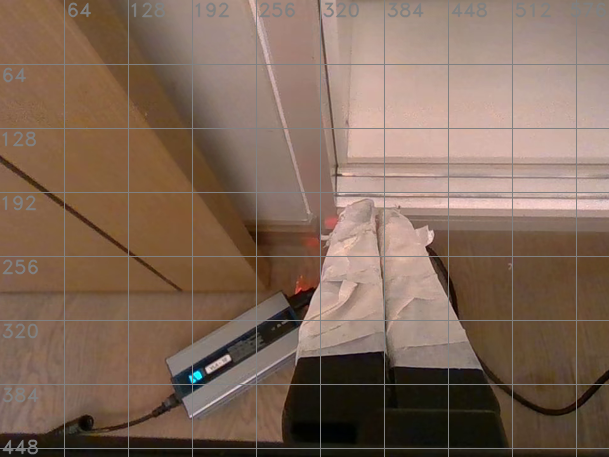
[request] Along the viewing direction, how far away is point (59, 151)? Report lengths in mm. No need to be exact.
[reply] Its depth is about 348 mm.
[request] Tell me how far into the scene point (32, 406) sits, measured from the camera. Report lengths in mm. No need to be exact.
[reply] Point (32, 406) sits about 646 mm away.
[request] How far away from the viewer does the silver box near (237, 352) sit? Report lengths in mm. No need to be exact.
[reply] 602 mm or so.
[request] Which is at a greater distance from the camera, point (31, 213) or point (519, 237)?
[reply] I'd go with point (519, 237).
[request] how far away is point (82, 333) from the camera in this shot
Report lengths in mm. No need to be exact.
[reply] About 691 mm.
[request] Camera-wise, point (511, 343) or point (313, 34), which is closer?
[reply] Point (313, 34) is in front.
